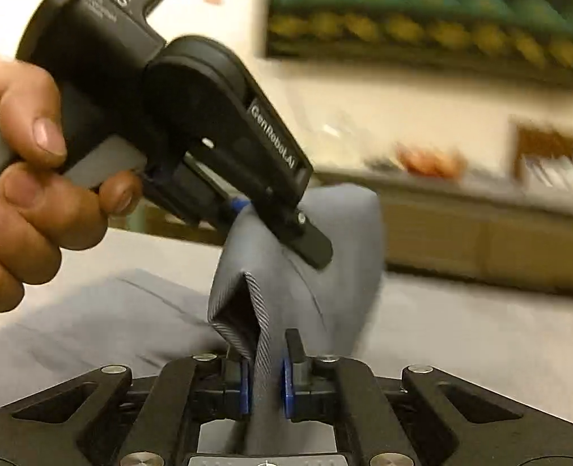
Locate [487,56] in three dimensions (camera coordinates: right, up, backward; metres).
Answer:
(0.763, 0.669, -1.381)

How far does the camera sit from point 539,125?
1.460 metres

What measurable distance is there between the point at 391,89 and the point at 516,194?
2.195 feet

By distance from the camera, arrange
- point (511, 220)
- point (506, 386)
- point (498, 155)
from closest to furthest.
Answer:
point (506, 386)
point (511, 220)
point (498, 155)

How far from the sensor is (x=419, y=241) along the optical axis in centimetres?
140.0

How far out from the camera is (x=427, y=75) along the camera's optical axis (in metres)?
1.558

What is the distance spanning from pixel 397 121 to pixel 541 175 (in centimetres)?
63.0

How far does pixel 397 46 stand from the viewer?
1486 mm

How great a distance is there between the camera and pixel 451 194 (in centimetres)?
132.2

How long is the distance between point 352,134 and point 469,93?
0.533 metres

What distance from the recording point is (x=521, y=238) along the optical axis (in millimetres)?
1267

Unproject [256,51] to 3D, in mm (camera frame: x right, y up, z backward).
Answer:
(-126, 803, -1758)

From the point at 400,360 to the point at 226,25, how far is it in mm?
1788

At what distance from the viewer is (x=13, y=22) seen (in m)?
2.038

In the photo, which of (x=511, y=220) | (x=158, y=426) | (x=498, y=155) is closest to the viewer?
(x=158, y=426)

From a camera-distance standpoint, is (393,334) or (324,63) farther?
(324,63)

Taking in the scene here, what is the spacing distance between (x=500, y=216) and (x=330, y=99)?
33.30 inches

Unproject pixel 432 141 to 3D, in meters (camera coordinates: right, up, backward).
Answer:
(0.593, 0.373, -1.633)

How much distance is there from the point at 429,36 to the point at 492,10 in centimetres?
28.2

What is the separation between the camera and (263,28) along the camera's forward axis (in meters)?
1.711

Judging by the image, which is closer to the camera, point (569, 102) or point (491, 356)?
point (491, 356)

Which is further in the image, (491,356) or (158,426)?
(491,356)

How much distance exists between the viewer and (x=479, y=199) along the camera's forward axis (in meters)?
1.292
